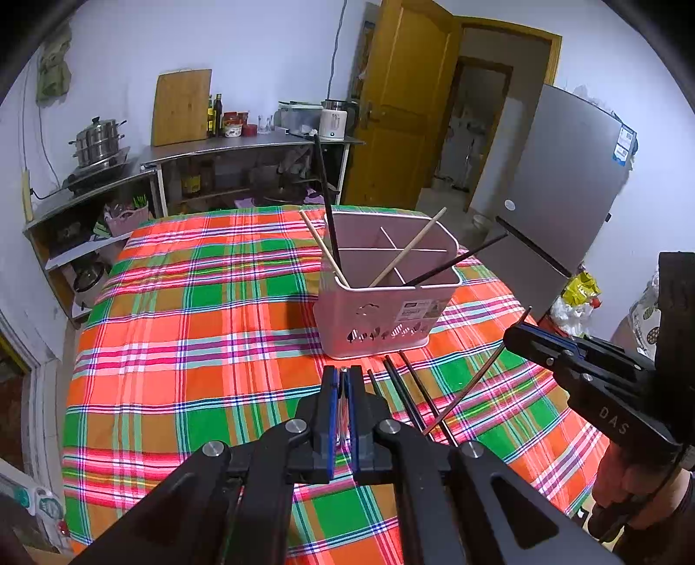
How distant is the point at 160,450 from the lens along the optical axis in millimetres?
190

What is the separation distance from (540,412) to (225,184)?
5.634 feet

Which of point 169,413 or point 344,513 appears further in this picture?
point 169,413

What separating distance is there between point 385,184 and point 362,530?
6.566ft

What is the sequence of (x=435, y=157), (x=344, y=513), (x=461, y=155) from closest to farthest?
(x=344, y=513) < (x=435, y=157) < (x=461, y=155)

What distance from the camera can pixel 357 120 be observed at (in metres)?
1.271

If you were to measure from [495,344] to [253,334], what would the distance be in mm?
354

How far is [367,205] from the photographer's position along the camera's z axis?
6.132 ft

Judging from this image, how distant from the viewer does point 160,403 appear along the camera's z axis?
0.224 meters

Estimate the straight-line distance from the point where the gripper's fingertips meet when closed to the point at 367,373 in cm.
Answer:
18.7

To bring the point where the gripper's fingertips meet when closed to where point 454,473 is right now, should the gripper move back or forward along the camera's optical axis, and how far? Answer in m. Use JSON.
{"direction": "back", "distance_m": 0.068}

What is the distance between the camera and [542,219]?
92.6cm

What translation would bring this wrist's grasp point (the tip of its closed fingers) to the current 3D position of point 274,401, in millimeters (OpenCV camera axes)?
(-74, 67, 131)

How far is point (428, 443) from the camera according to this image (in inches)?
2.75

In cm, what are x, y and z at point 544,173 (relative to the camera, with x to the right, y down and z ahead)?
(89.3, -58.2, 83.3)

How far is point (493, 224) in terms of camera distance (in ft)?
3.808

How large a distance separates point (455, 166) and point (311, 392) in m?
4.144

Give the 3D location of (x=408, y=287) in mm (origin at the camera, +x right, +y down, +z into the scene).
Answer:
(63, -17, 259)

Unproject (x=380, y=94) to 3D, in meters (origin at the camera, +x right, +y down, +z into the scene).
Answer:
(0.221, -1.296, 1.271)

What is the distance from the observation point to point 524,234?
1033 mm

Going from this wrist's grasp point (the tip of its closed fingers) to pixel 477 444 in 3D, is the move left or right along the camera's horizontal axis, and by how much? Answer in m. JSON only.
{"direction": "right", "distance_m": 0.041}

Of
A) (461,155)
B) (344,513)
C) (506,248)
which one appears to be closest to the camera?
(344,513)

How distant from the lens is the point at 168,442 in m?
0.200

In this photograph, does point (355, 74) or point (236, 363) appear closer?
point (236, 363)

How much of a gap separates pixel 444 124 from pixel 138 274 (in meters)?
3.644

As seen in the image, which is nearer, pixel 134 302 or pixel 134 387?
pixel 134 387

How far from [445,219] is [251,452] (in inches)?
114.01
